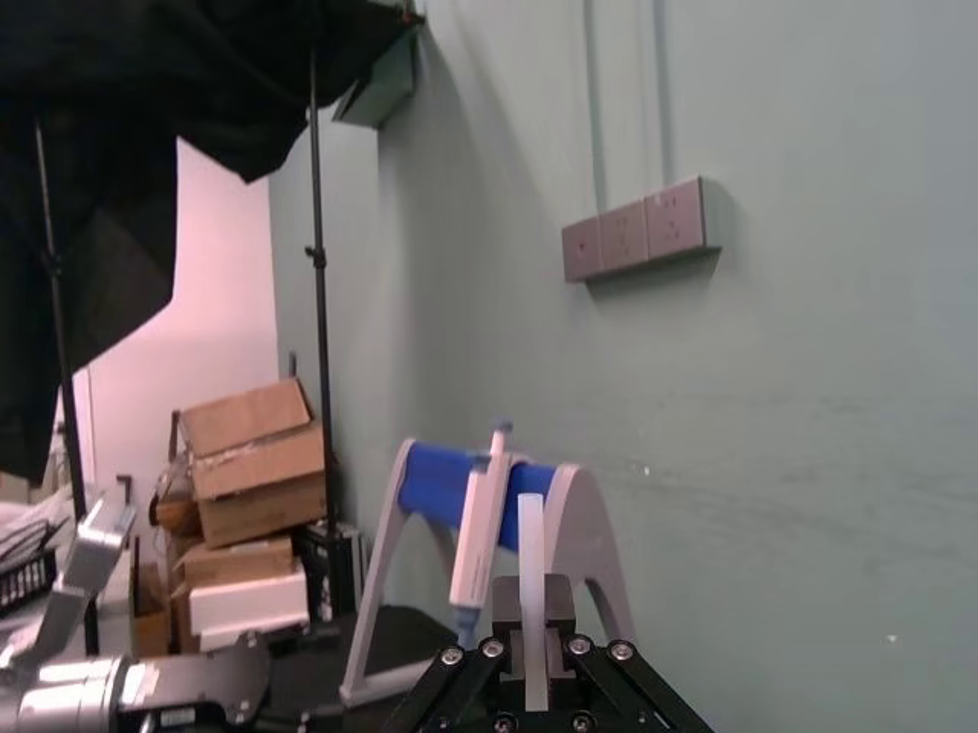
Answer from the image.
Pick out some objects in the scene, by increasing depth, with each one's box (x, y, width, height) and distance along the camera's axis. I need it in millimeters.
- gray wall socket: [562, 177, 155, 106]; 768 mm
- black cloth: [0, 0, 417, 480]; 1039 mm
- black plastic basket: [0, 548, 57, 70]; 1158 mm
- white box: [200, 612, 109, 40]; 1626 mm
- white box: [189, 562, 118, 72]; 1663 mm
- brown cardboard box: [179, 538, 114, 51]; 1674 mm
- brown cardboard box: [179, 379, 146, 169]; 1780 mm
- brown cardboard box: [131, 563, 40, 95]; 1959 mm

